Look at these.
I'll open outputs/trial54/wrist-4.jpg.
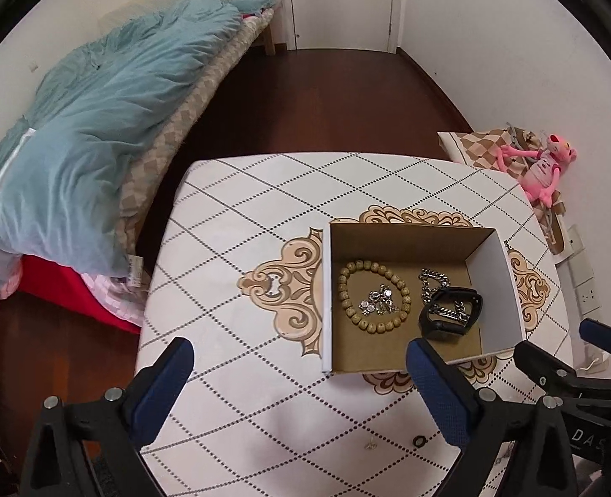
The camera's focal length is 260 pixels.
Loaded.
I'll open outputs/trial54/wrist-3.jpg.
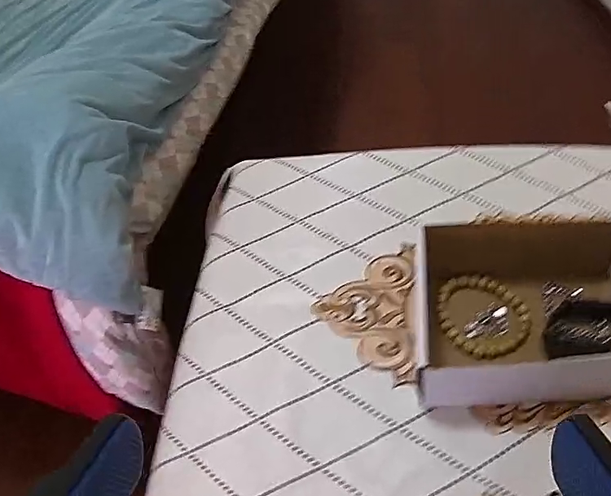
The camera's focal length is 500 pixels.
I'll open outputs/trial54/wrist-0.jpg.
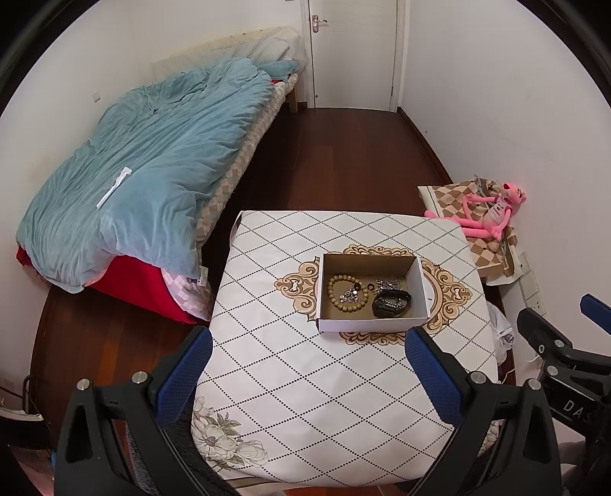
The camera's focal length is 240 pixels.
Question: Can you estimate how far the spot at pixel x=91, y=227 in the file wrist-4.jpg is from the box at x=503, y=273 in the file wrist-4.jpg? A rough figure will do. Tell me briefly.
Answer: Roughly 0.47 m in a straight line.

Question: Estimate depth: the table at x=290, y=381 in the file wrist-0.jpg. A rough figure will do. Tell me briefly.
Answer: I'd say 0.35 m.

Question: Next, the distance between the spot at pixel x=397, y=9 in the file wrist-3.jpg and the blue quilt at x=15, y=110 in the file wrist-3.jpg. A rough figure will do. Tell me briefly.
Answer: About 1.66 m, straight-line.

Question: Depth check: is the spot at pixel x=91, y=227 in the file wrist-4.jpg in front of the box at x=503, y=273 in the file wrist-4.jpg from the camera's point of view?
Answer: no

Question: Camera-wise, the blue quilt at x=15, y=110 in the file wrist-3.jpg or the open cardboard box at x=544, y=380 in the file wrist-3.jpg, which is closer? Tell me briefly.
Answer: Should be the open cardboard box.

